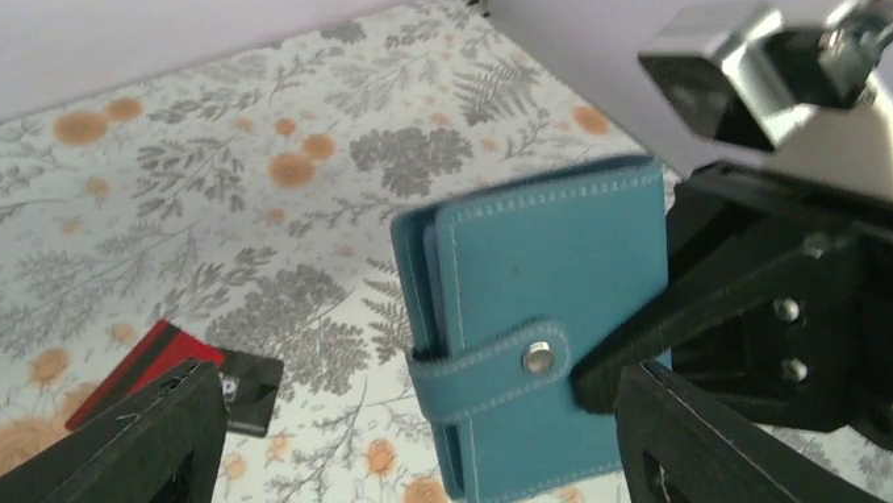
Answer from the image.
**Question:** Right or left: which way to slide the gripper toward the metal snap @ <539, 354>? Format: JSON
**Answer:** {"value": "right"}

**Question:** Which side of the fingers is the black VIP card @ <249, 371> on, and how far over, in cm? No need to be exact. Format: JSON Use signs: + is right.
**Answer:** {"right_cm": -12}

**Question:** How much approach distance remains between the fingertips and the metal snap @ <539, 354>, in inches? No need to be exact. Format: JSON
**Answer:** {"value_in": 2}

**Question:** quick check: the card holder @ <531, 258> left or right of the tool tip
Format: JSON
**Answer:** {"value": "right"}

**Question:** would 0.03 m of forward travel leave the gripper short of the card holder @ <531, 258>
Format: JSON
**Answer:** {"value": true}

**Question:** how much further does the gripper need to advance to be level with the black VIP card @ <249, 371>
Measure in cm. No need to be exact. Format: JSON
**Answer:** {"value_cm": 23}

